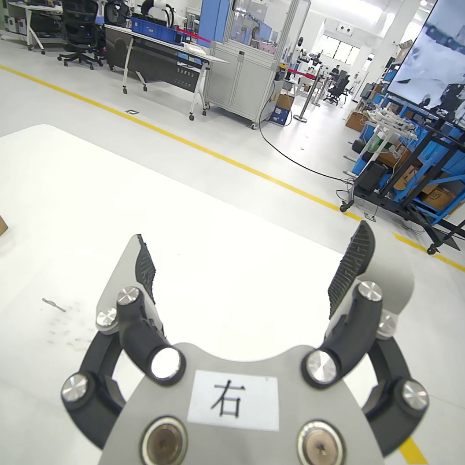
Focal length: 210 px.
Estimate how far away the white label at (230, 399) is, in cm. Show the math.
Real span ≈ 2.1 cm
Edges: (191, 396), (278, 404)
Span in pixels = √((278 - 191)² + (404 - 396)²) = 87 px
Depth = focal length × real span / span in pixels = 210 × 2.1 / 87 = 5.1 cm
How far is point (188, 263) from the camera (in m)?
0.396
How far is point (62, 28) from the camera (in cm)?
297.7
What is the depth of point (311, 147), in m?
3.346
